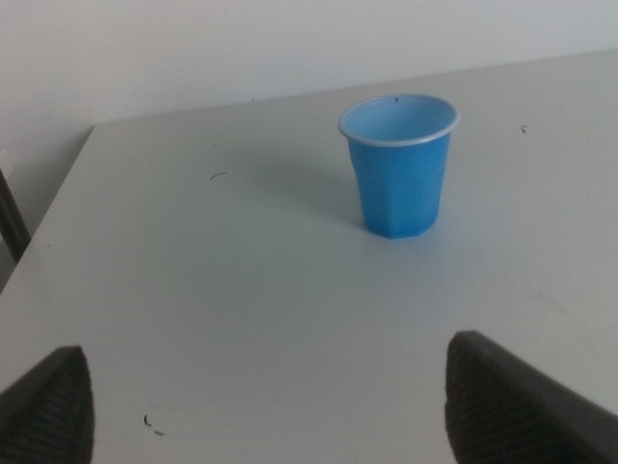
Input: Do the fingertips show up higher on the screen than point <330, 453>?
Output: Yes.
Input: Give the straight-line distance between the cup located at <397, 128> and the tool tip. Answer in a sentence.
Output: The cup located at <397, 128> sits 305 mm from the gripper's fingertips.
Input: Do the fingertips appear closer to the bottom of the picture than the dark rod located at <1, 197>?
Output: Yes.
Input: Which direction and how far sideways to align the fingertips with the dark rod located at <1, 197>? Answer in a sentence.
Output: Measured left/right from the fingertips, the dark rod located at <1, 197> sits 192 mm to the left.
